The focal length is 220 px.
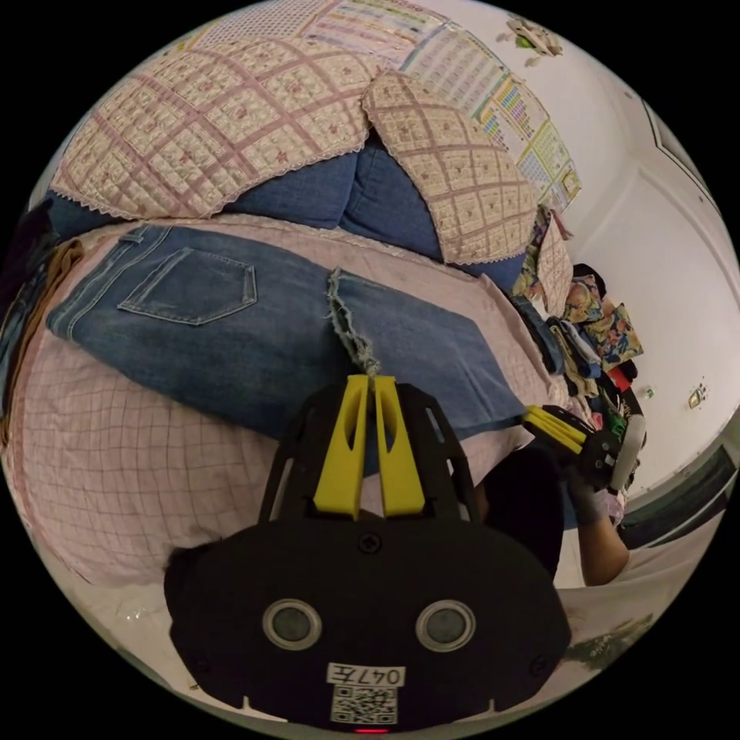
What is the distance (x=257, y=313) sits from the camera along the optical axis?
0.293 m

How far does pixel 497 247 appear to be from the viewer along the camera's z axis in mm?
944

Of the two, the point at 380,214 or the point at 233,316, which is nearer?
the point at 233,316

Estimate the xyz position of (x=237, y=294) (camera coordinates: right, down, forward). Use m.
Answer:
(-0.217, -0.133, 0.294)

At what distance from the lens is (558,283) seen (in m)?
1.467

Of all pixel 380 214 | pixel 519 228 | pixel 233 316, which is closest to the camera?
pixel 233 316

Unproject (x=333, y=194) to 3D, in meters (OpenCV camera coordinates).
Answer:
(-0.134, -0.616, 0.576)

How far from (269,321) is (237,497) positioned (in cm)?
24.1

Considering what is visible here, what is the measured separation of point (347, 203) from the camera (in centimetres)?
64.9

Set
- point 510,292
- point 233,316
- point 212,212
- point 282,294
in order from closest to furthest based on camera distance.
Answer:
point 233,316 < point 282,294 < point 212,212 < point 510,292

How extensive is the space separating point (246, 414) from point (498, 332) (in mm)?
893

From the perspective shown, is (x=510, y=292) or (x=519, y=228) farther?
(x=510, y=292)

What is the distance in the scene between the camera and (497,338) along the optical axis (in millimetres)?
742

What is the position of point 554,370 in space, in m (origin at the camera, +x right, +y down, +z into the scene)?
(0.813, -0.029, 0.769)

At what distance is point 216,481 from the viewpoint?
17.5 cm

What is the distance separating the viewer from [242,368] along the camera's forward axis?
0.242 metres

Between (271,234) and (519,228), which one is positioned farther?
(519,228)

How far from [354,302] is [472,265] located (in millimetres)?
883

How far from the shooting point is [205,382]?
0.690 ft

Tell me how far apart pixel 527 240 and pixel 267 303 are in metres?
1.599

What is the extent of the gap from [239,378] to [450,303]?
2.253 feet

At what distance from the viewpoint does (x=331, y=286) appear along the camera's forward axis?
42.1 centimetres

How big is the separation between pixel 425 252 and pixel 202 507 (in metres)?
1.072
